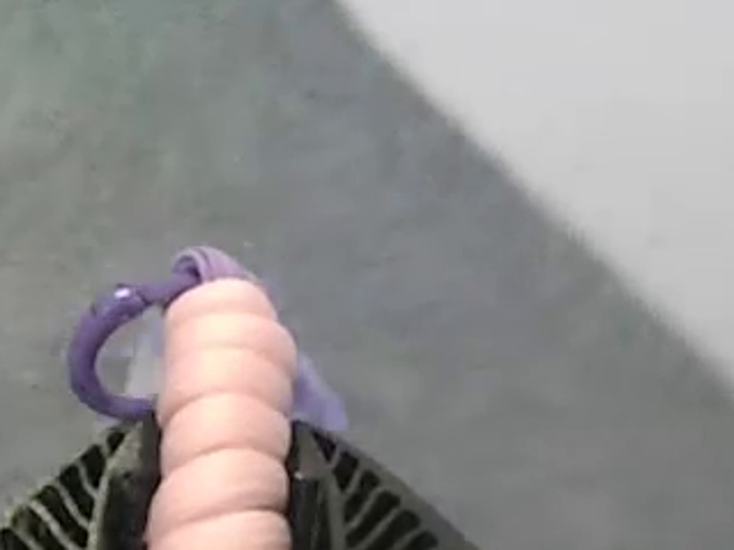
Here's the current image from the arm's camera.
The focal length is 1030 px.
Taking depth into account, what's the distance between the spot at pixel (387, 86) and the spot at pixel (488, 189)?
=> 73 millimeters
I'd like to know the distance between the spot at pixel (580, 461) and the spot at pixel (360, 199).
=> 150 millimeters
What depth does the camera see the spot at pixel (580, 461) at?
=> 445 millimeters
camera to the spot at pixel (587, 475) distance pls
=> 443 millimeters
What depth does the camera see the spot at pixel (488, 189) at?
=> 507 millimeters
